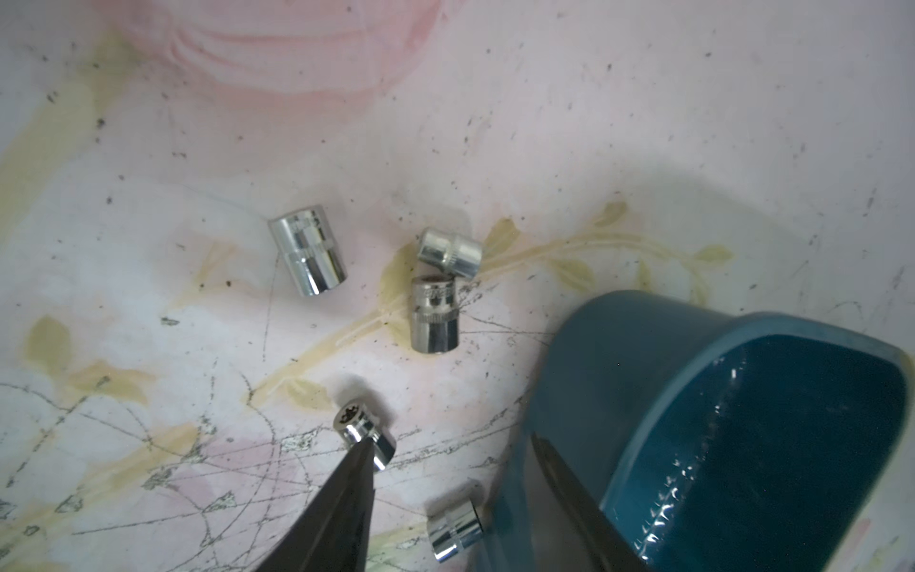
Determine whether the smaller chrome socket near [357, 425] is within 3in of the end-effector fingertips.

Yes

